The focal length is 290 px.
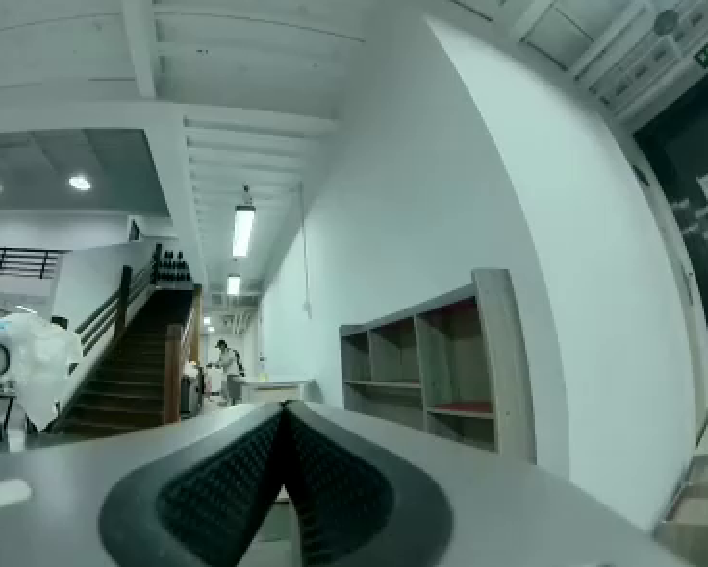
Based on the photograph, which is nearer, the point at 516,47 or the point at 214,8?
the point at 214,8

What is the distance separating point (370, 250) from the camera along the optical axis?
1.432 metres

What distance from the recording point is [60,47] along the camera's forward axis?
0.839 metres

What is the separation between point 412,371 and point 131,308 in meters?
5.330

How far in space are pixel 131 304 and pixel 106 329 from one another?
119.7 centimetres

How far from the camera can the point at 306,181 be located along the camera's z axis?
8.214 ft

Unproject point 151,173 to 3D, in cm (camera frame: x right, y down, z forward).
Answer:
(-462.2, -257.0, 540.1)

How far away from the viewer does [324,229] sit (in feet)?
6.787

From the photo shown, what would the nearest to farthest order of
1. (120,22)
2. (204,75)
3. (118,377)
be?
(120,22), (204,75), (118,377)

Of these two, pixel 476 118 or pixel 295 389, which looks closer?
pixel 476 118

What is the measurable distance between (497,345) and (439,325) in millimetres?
269

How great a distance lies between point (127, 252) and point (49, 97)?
4.062m

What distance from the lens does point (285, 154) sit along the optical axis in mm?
2289

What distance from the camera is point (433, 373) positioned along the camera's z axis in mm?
849

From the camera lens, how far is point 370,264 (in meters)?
1.430

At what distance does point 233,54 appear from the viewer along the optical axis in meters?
1.332

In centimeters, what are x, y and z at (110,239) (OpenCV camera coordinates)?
(-585.8, -104.8, 546.7)

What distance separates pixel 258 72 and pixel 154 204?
20.031 feet

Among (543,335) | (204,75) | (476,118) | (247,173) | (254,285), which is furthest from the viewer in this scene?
(254,285)

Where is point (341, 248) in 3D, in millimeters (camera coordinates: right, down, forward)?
(-73, -212, 1776)

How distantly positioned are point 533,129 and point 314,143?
174.0cm

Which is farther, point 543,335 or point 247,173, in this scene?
point 247,173

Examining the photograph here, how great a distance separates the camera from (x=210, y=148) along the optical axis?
6.711ft
